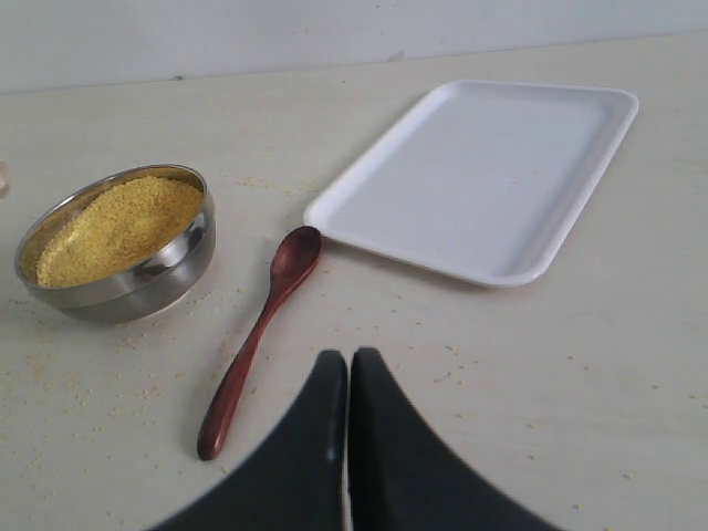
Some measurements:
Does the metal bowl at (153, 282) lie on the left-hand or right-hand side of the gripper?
Left.
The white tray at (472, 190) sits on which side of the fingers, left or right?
Right.
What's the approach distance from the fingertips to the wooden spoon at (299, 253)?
10.9 in.
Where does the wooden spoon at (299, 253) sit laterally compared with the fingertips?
Left 1.4 in.
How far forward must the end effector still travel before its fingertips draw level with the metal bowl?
8.9 in.
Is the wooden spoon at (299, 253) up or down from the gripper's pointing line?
Down.
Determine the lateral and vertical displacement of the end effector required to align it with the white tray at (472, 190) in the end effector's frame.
Right 3.9 in, then down 1.6 in.
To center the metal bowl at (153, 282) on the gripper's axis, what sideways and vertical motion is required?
Left 5.0 in, then down 3.1 in.
